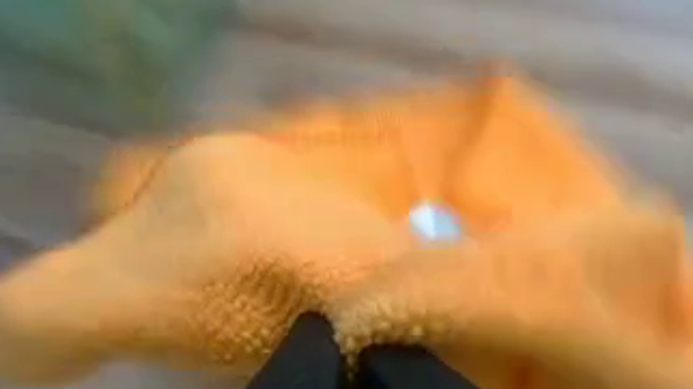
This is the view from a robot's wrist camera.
the orange towel at (336, 297) range from camera: 10.5 centimetres.
the point at (315, 31) distance from lens: 35.0 centimetres.
shallower of the point at (252, 359) and the point at (173, 89): The point at (252, 359).
distance from camera to the point at (218, 349): 11.6 centimetres.
depth at the point at (528, 342): 11.1 centimetres.
more distant of the point at (676, 69) / the point at (326, 248): The point at (676, 69).
